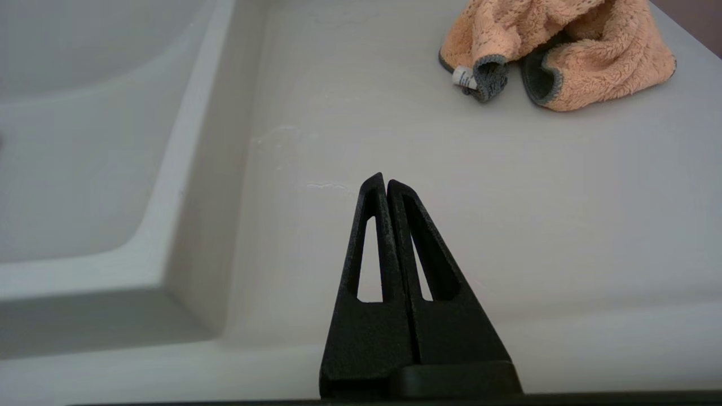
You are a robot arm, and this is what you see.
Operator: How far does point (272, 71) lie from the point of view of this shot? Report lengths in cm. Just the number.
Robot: 31.5
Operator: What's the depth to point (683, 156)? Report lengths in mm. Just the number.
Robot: 237
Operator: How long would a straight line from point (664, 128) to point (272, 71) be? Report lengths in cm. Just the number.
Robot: 30.4
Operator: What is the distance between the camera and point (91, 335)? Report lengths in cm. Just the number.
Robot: 17.7
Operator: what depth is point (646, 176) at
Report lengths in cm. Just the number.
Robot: 22.9
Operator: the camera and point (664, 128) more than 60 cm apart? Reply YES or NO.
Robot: NO.
